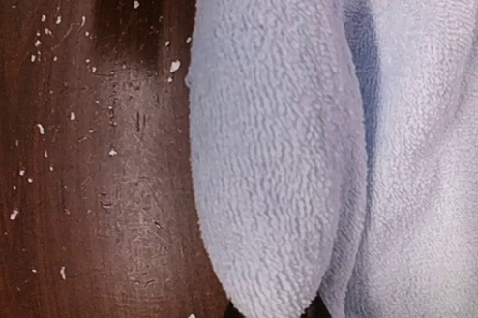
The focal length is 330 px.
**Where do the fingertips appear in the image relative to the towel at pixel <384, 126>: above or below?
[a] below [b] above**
a

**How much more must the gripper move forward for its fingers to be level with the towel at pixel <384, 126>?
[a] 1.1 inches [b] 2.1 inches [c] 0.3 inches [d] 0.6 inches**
a

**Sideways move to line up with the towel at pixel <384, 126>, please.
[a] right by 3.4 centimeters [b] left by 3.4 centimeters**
a

